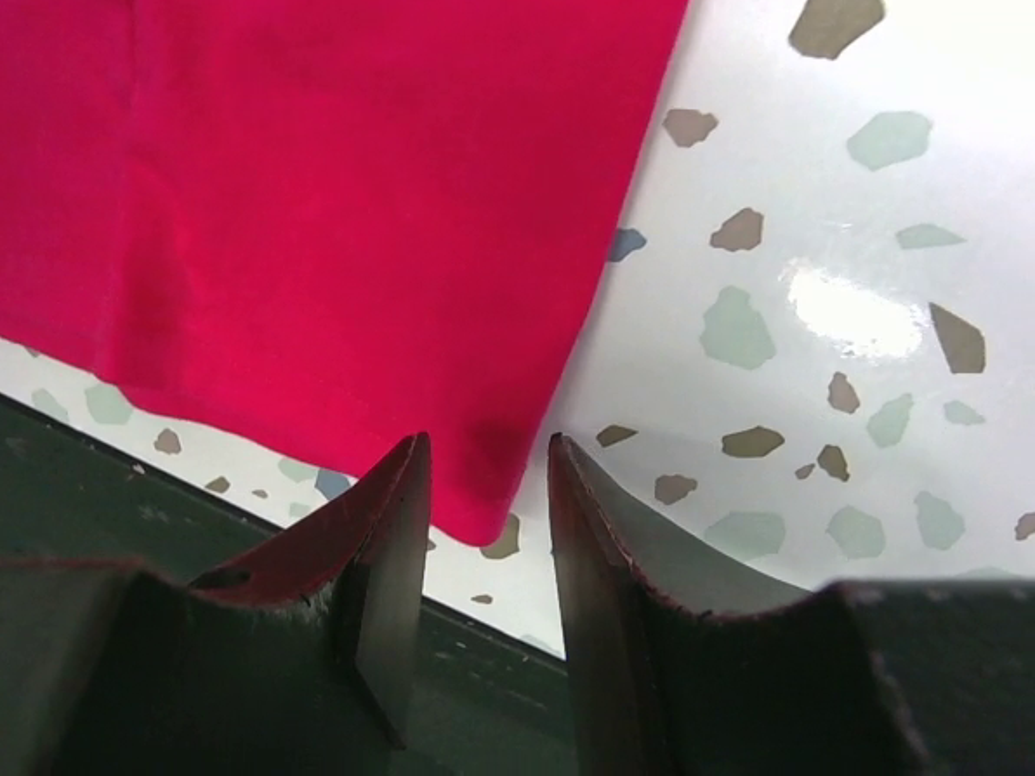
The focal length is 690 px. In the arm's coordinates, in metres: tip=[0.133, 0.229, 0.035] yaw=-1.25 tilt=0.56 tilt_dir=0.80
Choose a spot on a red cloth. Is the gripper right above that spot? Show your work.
Red cloth: pixel (296, 190)
Spot straight below the gripper: (511, 411)
Offset right in the picture ≈ -0.053 m
Offset up in the picture ≈ 0.052 m
Picture right, in the arm's axes = (cos(yaw), sin(yaw)) = (cos(-1.25), sin(-1.25)) = (0.315, -0.949)
Picture up, in the arm's axes = (-sin(yaw), cos(yaw)) = (0.949, 0.315)
Move = offset right × picture right + offset up × picture up = -0.053 × (0.315, -0.949) + 0.052 × (0.949, 0.315) = (0.033, 0.067) m
Goal = tip + move = (0.133, 0.229) + (0.033, 0.067) = (0.166, 0.296) m
Distance to move = √(0.033² + 0.067²) = 0.075 m
Lined up (within 0.02 m)? 0.075 ≥ 0.02, so no
